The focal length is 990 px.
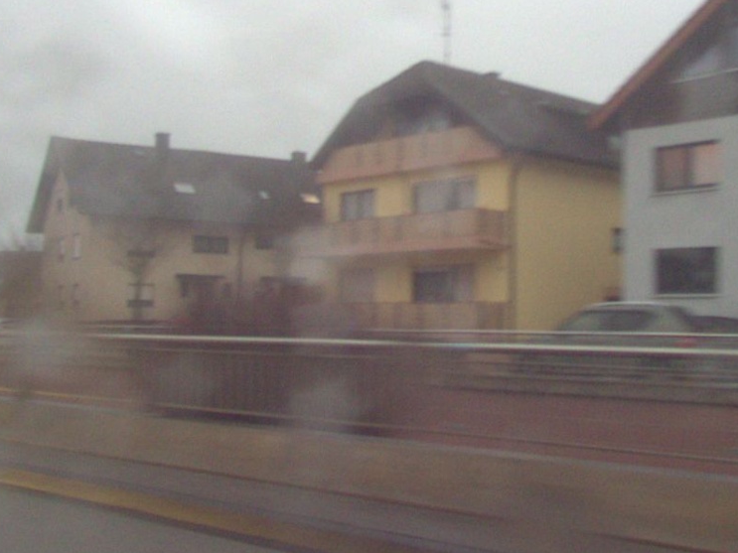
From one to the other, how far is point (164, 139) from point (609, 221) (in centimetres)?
3244

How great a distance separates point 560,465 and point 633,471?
120 cm

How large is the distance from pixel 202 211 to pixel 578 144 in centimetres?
2682

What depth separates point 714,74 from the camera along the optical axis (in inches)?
1000

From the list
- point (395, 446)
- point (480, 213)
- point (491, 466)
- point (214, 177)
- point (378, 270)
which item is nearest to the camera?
point (395, 446)

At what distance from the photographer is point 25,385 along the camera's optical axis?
9.97 metres

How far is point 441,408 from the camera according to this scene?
6.53 m

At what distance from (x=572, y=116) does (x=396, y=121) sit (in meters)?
6.27

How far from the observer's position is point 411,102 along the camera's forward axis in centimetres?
3365

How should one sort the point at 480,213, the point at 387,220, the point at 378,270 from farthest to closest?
1. the point at 378,270
2. the point at 387,220
3. the point at 480,213

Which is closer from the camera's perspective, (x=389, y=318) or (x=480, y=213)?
(x=389, y=318)

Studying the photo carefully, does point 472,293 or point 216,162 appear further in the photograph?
point 216,162

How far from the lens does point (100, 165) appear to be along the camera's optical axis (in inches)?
2204

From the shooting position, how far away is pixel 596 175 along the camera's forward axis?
33597mm

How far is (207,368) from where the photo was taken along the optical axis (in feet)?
27.6

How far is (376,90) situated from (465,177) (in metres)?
5.00

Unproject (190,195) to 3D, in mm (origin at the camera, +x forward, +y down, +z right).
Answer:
(55812, -4414, -10023)

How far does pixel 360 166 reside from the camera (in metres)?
35.1

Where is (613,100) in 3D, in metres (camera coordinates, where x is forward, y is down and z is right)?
(27.21, -4.70, 6.74)

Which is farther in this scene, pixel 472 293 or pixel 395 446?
pixel 472 293

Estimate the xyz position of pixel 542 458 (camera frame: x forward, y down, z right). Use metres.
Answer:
(15.40, 2.76, 2.72)

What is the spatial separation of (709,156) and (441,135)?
30.1 ft

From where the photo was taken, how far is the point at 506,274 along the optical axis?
100ft
